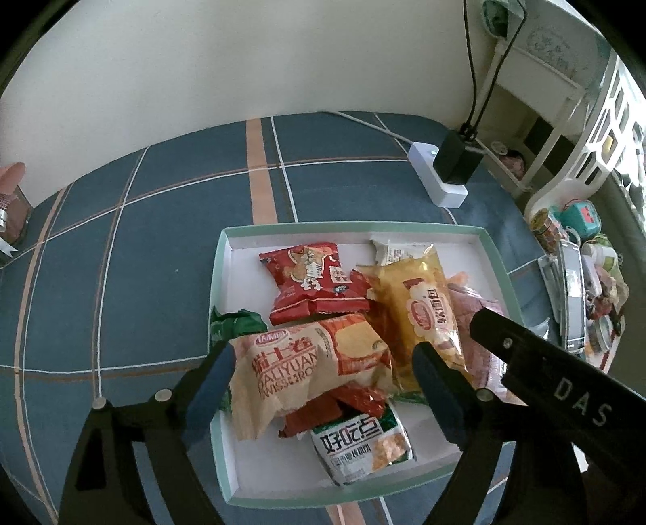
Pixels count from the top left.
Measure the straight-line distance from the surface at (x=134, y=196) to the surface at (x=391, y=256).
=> roughly 35.1cm
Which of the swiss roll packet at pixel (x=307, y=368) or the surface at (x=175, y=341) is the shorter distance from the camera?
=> the swiss roll packet at pixel (x=307, y=368)
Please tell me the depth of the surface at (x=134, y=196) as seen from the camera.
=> roughly 26.8cm
